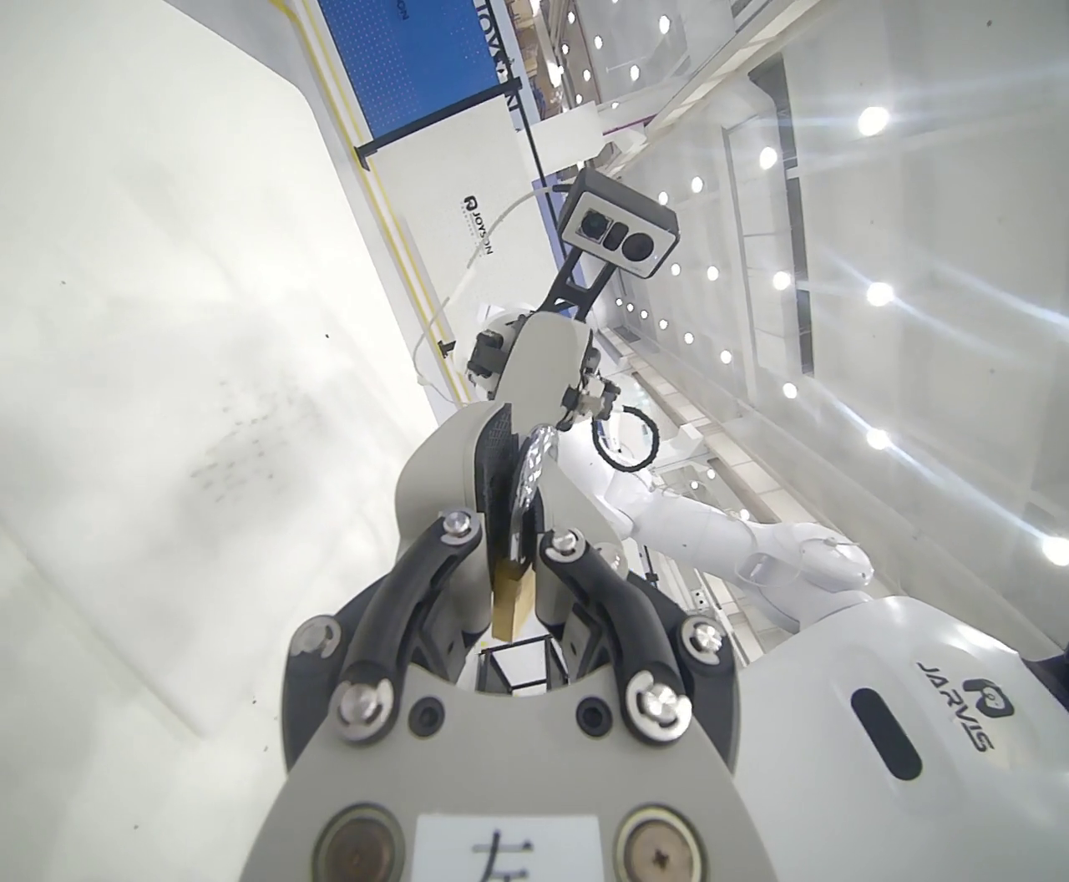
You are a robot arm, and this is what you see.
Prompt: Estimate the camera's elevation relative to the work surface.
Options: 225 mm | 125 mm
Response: 225 mm

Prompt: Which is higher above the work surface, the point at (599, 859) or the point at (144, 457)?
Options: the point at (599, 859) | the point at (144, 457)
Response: the point at (599, 859)

